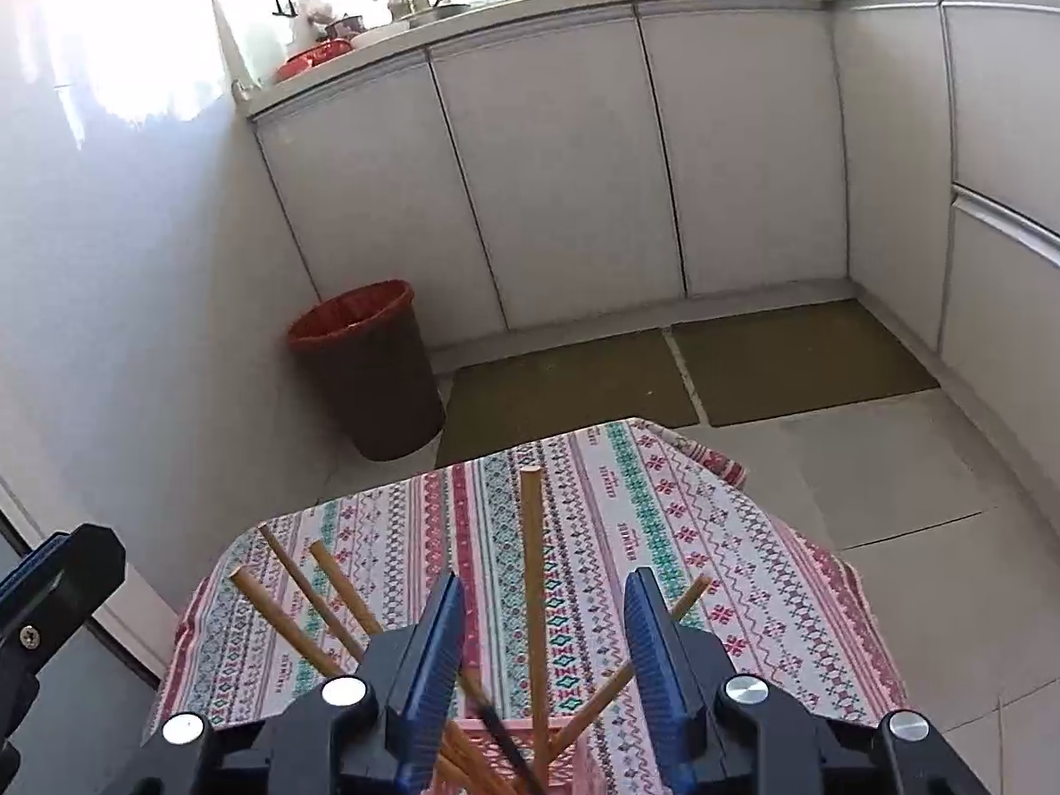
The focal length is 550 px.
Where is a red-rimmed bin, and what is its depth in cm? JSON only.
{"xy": [363, 347], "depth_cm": 94.2}
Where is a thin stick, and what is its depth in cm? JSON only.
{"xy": [562, 743], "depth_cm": 23.4}
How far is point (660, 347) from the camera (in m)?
1.19
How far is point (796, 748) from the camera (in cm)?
6.2
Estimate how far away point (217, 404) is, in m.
0.77
